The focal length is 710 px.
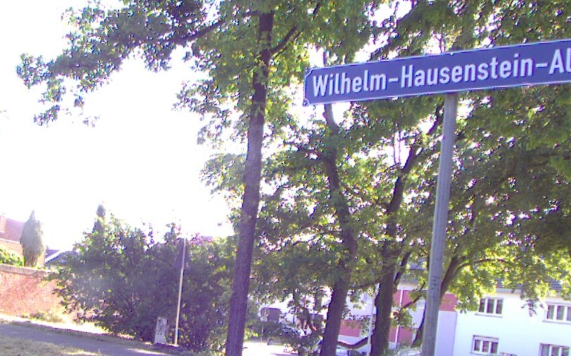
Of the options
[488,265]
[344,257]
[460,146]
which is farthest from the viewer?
[488,265]

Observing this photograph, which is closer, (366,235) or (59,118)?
(59,118)

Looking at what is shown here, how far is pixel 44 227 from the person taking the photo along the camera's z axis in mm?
40101

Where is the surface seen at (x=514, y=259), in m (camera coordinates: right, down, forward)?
(6.83, 2.47, 22.82)

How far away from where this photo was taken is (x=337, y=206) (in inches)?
885

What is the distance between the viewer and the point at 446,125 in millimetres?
3696

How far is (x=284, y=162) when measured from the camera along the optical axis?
25.4 meters

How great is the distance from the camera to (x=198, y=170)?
2430cm

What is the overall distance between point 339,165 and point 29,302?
52.9 ft

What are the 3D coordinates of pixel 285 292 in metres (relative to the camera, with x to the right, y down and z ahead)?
(-0.02, 3.49, 22.60)

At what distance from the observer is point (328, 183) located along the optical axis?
1111 inches

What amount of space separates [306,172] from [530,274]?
26.4 ft

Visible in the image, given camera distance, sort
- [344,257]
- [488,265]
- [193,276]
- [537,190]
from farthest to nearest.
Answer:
[488,265] → [193,276] → [344,257] → [537,190]

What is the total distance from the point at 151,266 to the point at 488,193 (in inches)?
409

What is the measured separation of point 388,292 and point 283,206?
183 inches

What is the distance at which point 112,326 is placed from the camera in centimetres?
2252

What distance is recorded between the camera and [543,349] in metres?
49.1

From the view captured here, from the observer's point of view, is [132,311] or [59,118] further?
[132,311]

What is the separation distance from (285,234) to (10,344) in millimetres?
14578

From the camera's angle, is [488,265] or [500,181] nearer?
[500,181]

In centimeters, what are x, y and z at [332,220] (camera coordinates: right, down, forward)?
(167, 156, 2711)

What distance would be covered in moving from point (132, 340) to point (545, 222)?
12.0m

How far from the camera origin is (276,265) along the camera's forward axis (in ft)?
85.8
